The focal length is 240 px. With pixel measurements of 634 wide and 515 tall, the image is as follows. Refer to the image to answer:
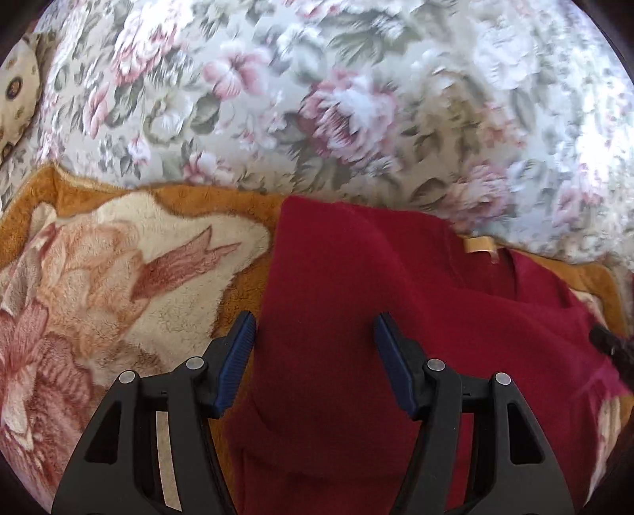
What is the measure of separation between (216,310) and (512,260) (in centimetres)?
29.5

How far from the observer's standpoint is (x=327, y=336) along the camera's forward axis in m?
0.120

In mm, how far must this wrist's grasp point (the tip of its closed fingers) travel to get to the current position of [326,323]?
9

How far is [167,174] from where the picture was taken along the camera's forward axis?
222mm

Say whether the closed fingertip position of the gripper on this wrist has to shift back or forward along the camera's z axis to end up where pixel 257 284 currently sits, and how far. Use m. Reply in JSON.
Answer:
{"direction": "forward", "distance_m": 0.038}

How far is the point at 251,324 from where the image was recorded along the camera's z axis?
4.37 inches

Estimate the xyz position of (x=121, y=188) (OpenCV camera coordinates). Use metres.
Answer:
(-0.250, -0.092, 0.234)

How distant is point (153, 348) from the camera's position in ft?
0.412

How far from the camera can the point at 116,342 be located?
0.394 feet

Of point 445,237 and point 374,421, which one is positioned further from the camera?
point 445,237

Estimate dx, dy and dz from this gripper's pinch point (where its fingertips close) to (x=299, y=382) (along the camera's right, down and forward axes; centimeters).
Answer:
(-0.7, 2.4, -2.4)

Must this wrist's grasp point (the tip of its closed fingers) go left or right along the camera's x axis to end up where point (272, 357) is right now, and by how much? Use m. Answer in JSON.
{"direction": "left", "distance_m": 0.020}

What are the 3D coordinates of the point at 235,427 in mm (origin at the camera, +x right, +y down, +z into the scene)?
(-37, 80, 92)

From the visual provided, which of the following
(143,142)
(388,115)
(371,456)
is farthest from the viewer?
(143,142)

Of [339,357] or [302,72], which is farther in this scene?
[302,72]

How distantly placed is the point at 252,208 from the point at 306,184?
0.055m

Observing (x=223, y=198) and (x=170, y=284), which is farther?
(x=223, y=198)

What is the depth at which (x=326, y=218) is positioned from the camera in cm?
16.8

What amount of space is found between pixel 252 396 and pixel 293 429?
2.6 cm

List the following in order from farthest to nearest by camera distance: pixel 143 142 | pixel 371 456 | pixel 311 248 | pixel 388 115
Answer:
pixel 143 142, pixel 388 115, pixel 311 248, pixel 371 456

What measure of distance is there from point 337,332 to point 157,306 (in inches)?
4.87

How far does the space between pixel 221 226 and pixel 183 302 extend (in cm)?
7.8

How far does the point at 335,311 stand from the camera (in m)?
0.128

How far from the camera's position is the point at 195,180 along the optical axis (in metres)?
0.227

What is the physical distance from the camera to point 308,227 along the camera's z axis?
0.161 metres

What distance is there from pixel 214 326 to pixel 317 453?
9.9cm

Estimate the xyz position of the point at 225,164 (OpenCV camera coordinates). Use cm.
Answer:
(-8.6, -9.2, 21.4)
